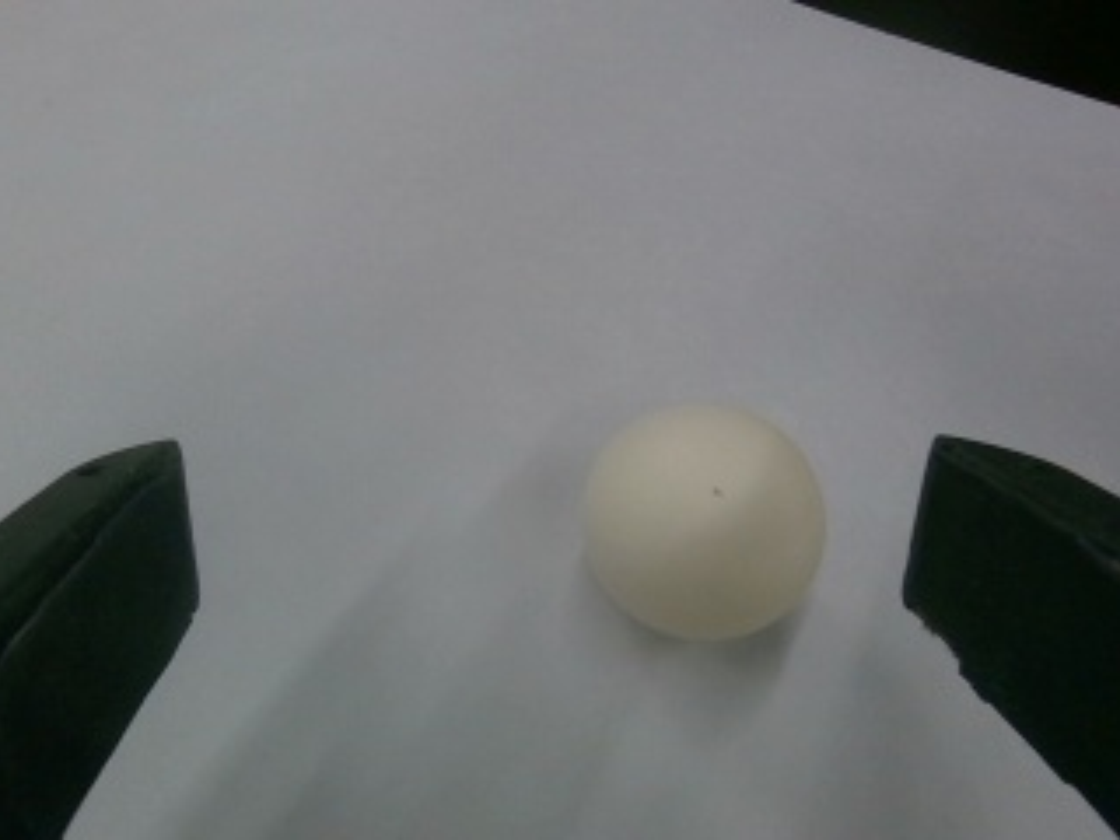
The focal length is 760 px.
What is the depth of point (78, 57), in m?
0.250
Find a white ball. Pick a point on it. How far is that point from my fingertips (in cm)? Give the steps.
Where the fingertips would meet: at (537, 470), depth ≈ 11.4 cm
White ball: at (701, 484), depth ≈ 11.5 cm
Ahead = object depth - fingertip depth = 11.5 - 11.4 = 0.1 cm
Right of the fingertips ≈ 2.5 cm
Down from the fingertips ≈ 0.2 cm
Total distance = √(ahead² + right² + down²) = √(0.1² + 2.5² + 0.2²) = 2.5 cm
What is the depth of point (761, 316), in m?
0.198
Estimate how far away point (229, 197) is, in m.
0.210
